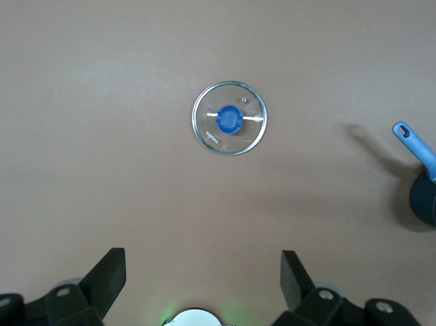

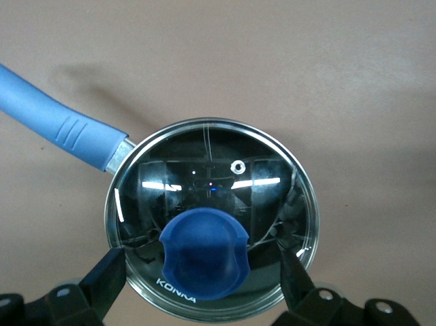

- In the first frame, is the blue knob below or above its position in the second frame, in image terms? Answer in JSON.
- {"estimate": "above"}
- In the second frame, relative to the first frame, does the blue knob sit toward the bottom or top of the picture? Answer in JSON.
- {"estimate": "bottom"}
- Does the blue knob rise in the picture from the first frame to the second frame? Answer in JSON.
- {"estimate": "no"}
